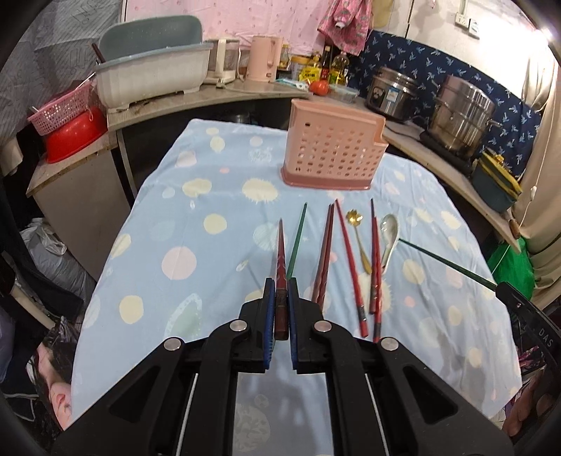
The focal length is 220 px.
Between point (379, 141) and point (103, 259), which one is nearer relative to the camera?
point (379, 141)

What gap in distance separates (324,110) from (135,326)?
424 mm

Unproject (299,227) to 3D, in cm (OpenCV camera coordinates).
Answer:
(2.7, -0.1, 31.5)

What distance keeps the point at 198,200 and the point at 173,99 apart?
19.02 inches

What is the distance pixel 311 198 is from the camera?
1.214ft

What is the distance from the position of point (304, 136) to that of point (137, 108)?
0.536 m

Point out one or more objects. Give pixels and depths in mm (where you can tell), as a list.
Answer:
- white spoon (389, 231): 329 mm
- blue spotted tablecloth (196, 252): 257 mm
- gold spoon (358, 238): 319 mm
- counter (210, 98): 559 mm
- dark red chopstick (281, 256)
- green chopstick (445, 261): 307 mm

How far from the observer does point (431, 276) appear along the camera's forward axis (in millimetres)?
285

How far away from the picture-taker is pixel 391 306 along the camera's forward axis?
0.798 feet

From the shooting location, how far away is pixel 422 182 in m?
0.481

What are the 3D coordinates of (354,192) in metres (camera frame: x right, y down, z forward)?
(0.144, -0.071, 0.404)

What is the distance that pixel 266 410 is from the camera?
146 millimetres

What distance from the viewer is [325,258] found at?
27.9 cm

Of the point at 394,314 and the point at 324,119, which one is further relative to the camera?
the point at 324,119

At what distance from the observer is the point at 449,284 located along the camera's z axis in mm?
275

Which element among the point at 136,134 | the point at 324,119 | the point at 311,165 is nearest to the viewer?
the point at 324,119

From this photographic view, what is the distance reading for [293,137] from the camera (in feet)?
1.076

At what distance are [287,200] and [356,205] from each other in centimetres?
12.8
